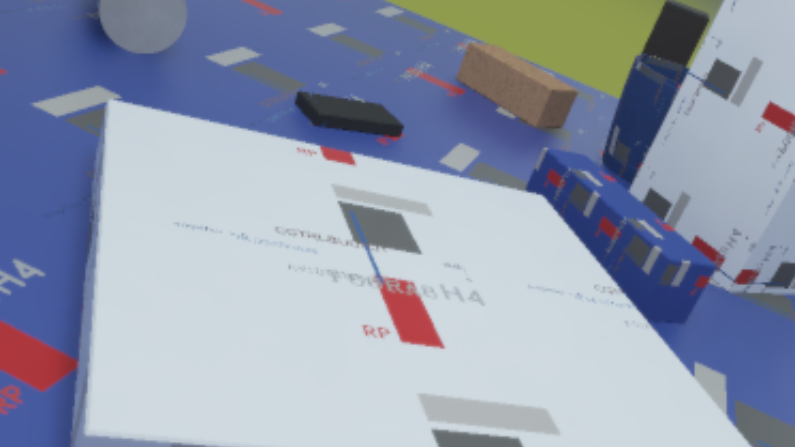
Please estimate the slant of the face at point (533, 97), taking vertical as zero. 0°
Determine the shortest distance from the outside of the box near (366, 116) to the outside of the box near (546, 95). 149 mm
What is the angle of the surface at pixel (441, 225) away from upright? 90°
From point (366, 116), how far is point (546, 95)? 179 mm
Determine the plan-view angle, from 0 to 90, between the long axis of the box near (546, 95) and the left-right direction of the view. 46°
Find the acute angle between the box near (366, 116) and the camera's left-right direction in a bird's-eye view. 29°
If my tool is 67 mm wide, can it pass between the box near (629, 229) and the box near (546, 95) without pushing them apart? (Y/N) Y
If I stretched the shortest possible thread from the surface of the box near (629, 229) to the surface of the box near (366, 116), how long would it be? 81 mm
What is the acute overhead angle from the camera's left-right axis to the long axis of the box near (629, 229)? 68°
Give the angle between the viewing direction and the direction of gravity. 67°
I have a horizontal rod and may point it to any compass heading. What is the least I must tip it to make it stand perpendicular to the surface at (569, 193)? 0°
